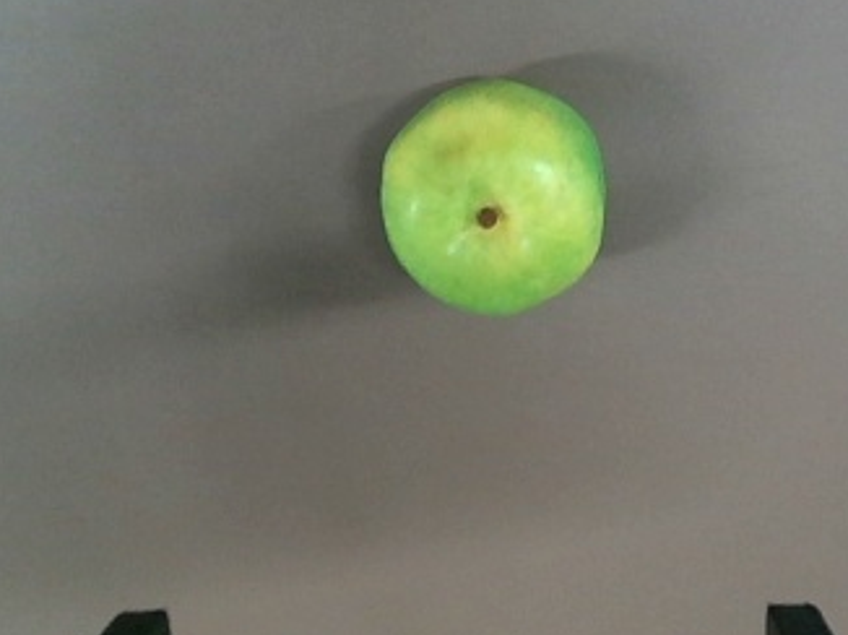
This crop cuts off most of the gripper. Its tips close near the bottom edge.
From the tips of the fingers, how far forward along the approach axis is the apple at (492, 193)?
roughly 0.178 metres
